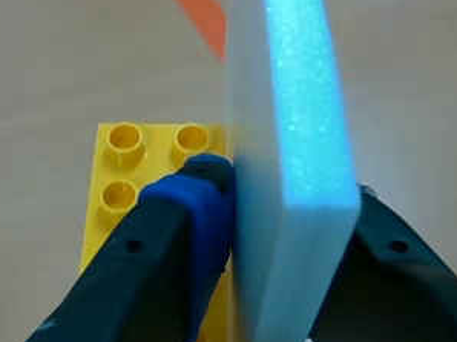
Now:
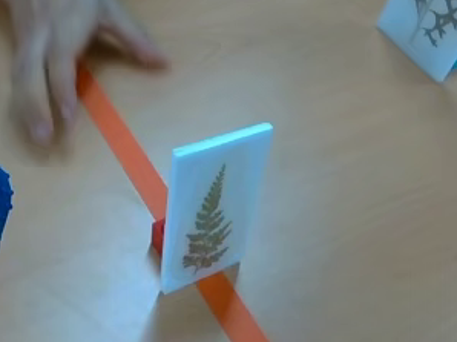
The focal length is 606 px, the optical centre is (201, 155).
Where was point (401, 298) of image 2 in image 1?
out of view
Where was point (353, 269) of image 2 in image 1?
out of view
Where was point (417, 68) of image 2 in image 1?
out of view
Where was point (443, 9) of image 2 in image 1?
out of view
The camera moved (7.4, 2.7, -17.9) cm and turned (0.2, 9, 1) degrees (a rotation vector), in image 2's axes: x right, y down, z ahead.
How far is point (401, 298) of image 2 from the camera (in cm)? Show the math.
Match in image 1: out of view, so can't triangulate
Depth ≈ 37.1 cm
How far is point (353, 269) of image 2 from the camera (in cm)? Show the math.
Match in image 1: out of view, so can't triangulate
Depth ≈ 38.1 cm
